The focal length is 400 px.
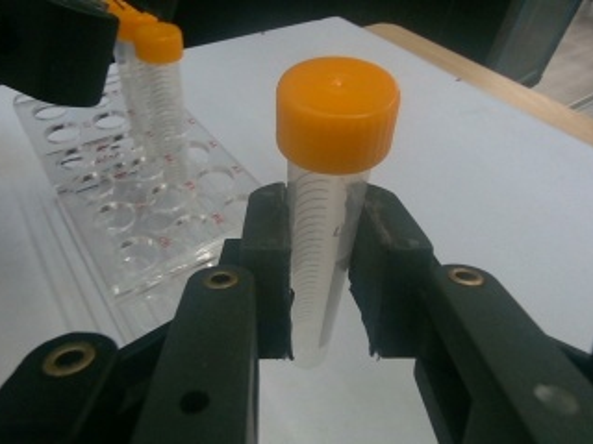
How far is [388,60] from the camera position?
0.45m

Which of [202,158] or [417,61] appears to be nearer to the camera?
[202,158]

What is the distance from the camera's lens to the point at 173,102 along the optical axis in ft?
0.65

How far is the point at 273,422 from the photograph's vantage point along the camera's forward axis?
180mm

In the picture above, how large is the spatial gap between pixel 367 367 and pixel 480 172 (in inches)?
7.82

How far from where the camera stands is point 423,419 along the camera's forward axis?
7.36 inches

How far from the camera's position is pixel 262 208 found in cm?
8.9

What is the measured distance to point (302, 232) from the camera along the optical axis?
81 millimetres

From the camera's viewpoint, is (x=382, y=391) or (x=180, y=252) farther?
(x=382, y=391)

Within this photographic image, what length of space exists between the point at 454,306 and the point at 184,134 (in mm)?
175

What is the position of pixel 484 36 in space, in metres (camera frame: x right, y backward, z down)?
(0.617, -1.324, -0.612)

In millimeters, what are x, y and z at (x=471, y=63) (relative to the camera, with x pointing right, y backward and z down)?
(222, -512, -201)

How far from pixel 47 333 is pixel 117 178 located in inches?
3.58

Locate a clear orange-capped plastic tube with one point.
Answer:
[328, 185]

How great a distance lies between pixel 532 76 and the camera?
1757 mm

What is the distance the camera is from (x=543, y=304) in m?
0.24

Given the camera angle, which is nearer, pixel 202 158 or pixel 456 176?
pixel 202 158

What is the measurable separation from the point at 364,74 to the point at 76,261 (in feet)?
0.73
